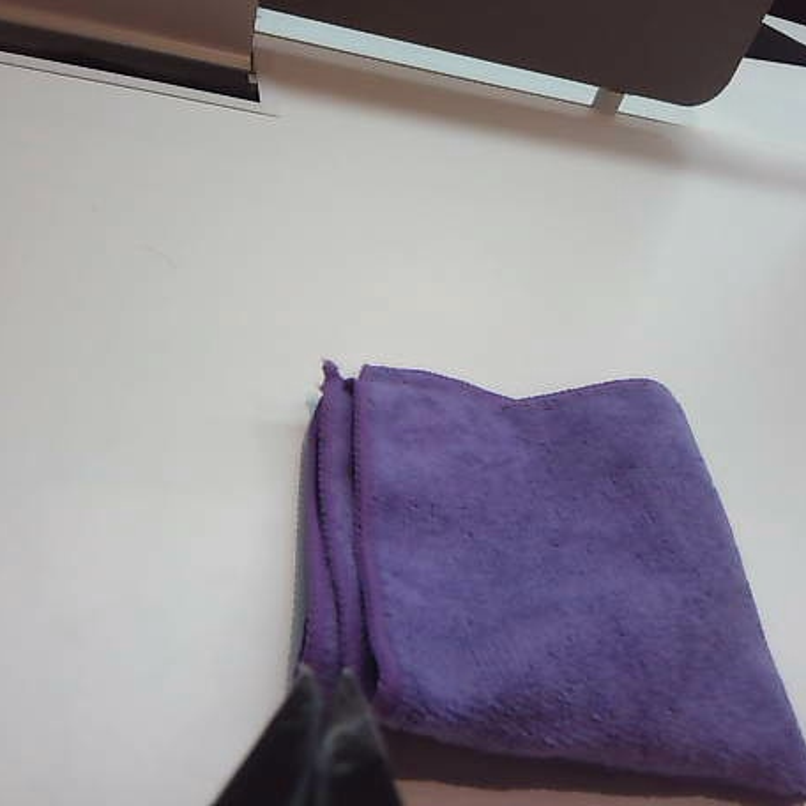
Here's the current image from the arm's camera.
> Is the fuzzy purple cloth seen at x=548, y=568 beyond where the jaws end up after a 0.06 m advance along their pointing direction? (Y/N)
Y
> How far to the side of the end effector does the fuzzy purple cloth seen at x=548, y=568 lie?
right by 0.052 m
